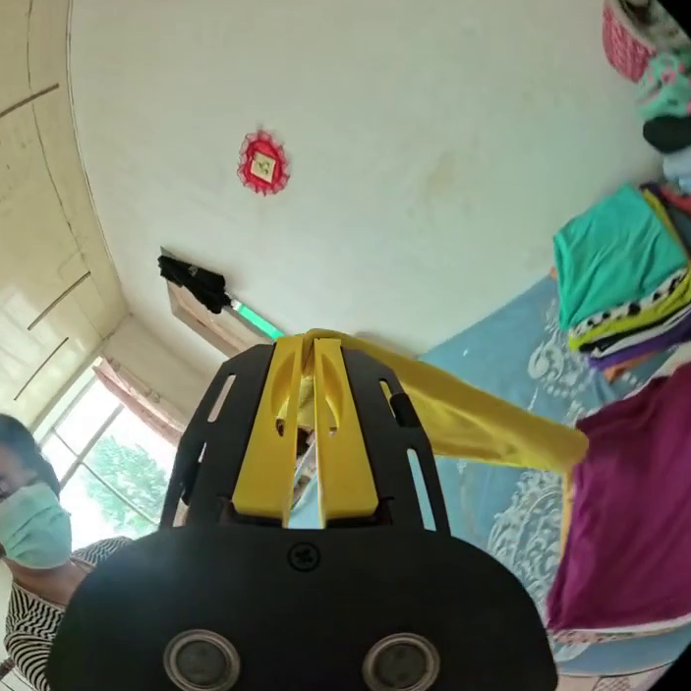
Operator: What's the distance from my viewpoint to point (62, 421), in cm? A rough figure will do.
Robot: 259 cm.
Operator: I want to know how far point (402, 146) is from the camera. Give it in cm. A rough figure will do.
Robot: 80 cm.
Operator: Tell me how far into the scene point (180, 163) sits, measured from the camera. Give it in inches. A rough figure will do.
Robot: 46 in.
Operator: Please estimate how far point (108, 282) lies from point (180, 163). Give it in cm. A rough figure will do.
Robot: 265 cm.
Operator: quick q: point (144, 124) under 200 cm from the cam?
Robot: Yep.
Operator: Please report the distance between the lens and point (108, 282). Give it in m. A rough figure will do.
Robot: 2.67 m.
